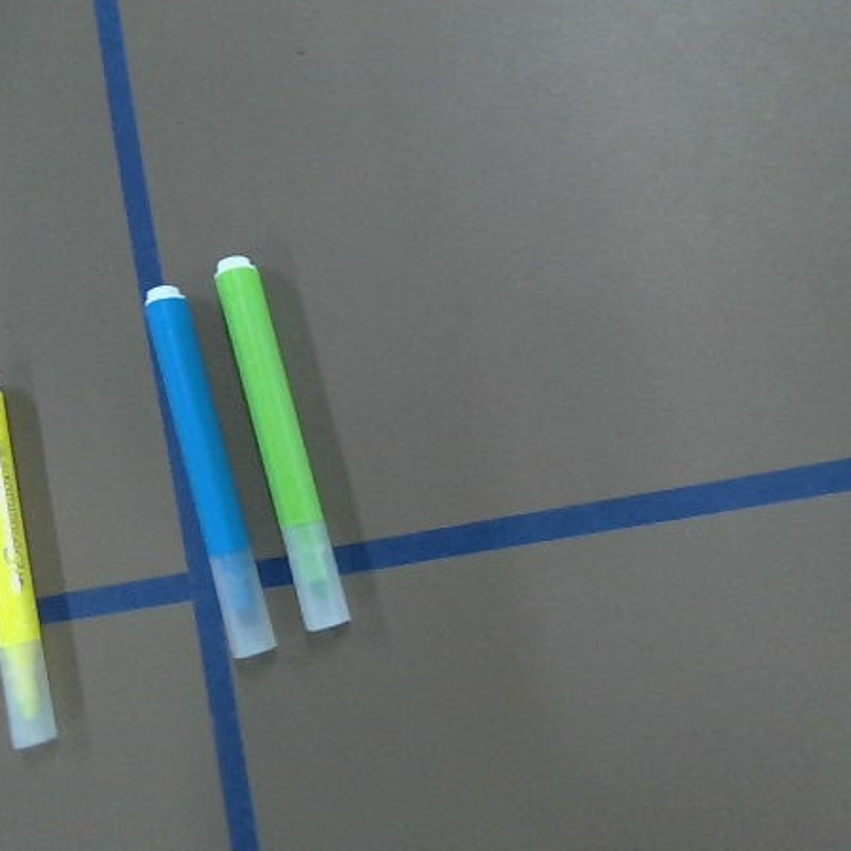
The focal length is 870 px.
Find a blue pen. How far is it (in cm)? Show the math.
Pixel: (169, 316)
Endpoints: (161, 286), (255, 652)
Apparent span = sqrt((255 - 161)**2 + (652 - 286)**2) = 378 px
Actual span ~ 13.2 cm
Distance = focal length * actual span / apparent span = 870 * 13.2 / 378 = 30.4 cm
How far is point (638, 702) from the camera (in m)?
0.279
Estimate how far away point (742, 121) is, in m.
0.291
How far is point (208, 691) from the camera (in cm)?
30.6
